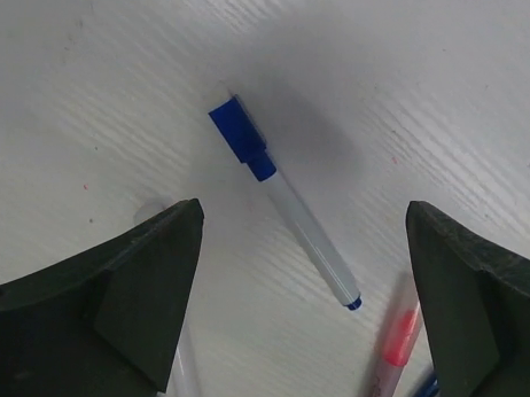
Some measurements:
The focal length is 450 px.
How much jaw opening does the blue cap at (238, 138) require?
about 1.2 centimetres

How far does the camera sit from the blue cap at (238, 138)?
about 17.0 centimetres

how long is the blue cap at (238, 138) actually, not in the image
about 3.4 centimetres

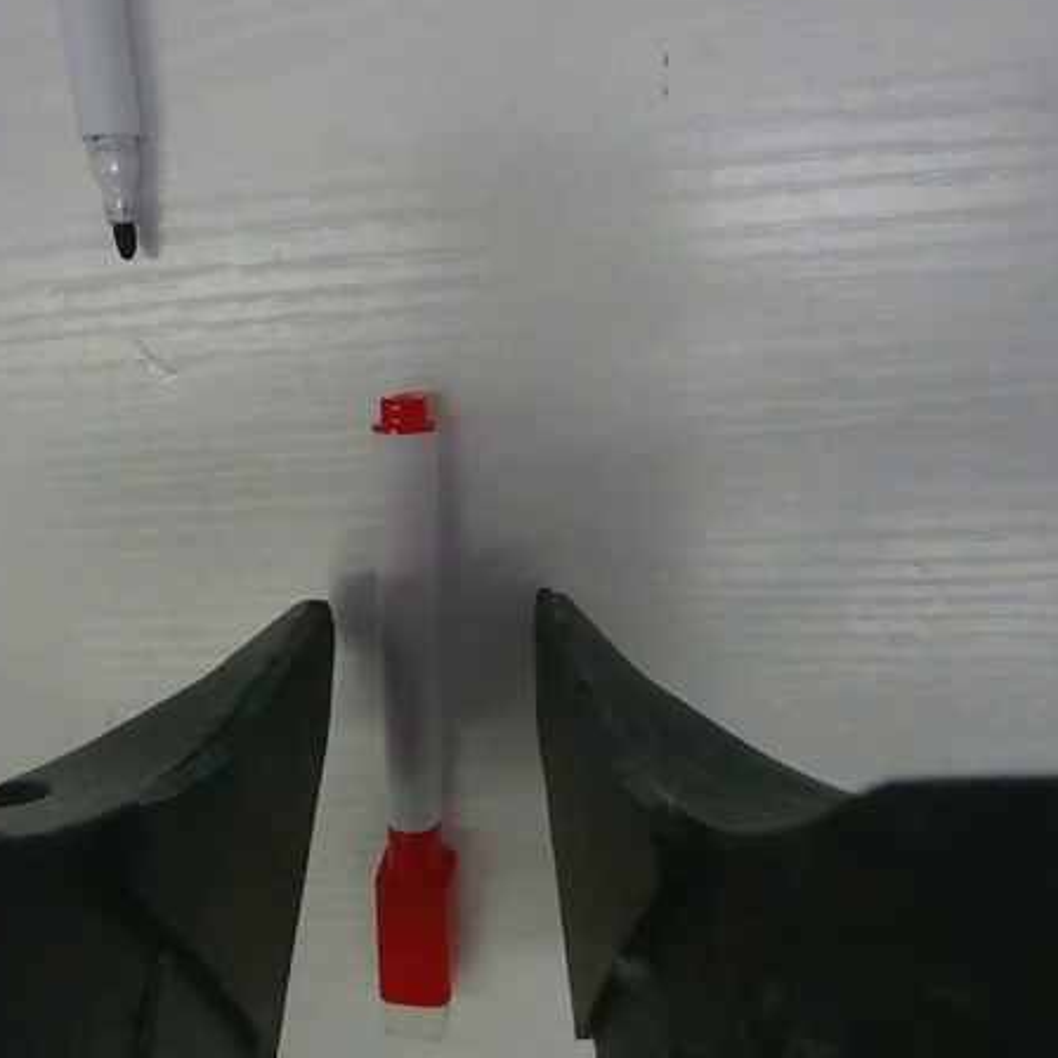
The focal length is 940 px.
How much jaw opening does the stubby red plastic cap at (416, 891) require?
about 1.3 centimetres

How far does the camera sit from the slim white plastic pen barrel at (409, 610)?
about 15.0 centimetres

